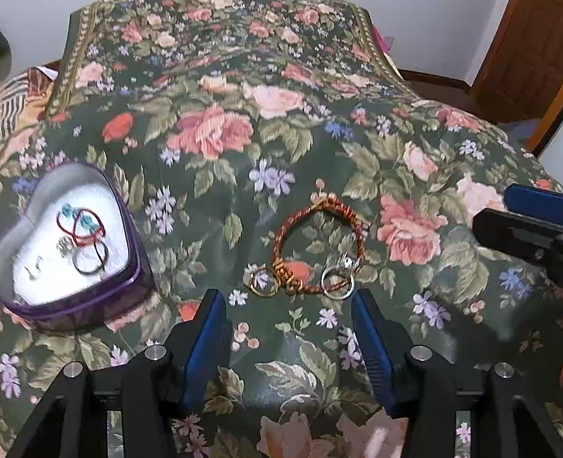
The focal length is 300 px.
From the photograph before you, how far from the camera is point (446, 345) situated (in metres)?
0.147

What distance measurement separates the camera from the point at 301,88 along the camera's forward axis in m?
0.274

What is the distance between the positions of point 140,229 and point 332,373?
138mm

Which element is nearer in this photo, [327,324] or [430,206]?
[327,324]

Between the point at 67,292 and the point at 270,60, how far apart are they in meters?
0.354

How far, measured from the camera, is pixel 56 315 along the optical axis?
4.26 inches

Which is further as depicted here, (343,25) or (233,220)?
(343,25)

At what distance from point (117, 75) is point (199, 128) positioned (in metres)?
0.314

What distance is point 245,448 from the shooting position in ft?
0.351

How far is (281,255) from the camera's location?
0.174 meters

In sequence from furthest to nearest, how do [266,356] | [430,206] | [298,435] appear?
[430,206]
[266,356]
[298,435]

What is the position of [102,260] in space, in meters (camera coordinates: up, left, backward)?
(-0.016, 0.090, -0.127)

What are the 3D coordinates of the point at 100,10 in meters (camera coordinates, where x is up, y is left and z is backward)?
(0.427, 0.364, -0.374)

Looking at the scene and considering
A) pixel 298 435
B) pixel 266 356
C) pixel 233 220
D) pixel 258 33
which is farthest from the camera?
pixel 258 33

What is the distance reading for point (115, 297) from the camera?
0.123 meters

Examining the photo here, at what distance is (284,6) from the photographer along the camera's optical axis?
20.98 inches

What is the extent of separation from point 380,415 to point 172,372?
4.34 inches

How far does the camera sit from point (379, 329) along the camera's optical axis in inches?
3.51

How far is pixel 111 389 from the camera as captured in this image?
63 millimetres

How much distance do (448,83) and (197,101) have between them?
2.228 metres

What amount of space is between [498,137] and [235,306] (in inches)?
11.84

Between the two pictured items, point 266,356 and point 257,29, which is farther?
point 257,29

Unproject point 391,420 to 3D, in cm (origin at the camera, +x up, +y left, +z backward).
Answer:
(-10.0, -5.6, -12.1)
